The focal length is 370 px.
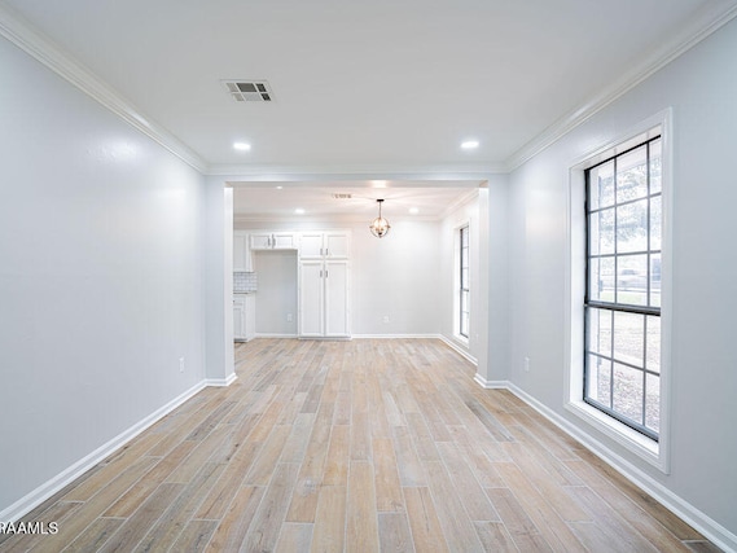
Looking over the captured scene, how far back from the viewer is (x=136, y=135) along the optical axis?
2860 mm

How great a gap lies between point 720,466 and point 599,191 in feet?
6.29

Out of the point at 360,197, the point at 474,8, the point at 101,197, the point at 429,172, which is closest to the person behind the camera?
the point at 474,8

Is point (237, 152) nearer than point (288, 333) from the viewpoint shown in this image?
Yes

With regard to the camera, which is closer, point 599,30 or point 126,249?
point 599,30

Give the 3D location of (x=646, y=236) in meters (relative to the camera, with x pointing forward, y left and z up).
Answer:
(2.41, -1.75, 0.25)

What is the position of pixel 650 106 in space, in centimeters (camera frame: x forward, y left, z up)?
(221, -163, 98)

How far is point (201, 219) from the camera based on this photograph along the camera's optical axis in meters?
4.07

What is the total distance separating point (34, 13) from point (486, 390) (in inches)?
180

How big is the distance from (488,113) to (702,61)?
4.23 ft

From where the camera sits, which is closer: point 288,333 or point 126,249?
point 126,249

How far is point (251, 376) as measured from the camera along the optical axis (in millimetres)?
4652

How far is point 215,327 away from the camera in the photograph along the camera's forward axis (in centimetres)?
413

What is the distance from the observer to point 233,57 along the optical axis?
214 cm

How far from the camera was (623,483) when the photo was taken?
228cm

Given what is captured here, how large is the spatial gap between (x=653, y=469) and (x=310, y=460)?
2.05m

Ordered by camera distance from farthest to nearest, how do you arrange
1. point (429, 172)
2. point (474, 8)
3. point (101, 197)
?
point (429, 172) > point (101, 197) > point (474, 8)

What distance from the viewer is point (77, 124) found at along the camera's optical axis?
223cm

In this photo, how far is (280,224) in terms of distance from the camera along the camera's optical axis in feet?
24.4

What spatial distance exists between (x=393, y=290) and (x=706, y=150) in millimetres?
5911

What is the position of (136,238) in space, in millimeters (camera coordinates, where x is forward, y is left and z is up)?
(2828, 1819, 294)

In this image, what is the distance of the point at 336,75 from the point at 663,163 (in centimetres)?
196

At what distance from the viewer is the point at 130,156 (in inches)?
109
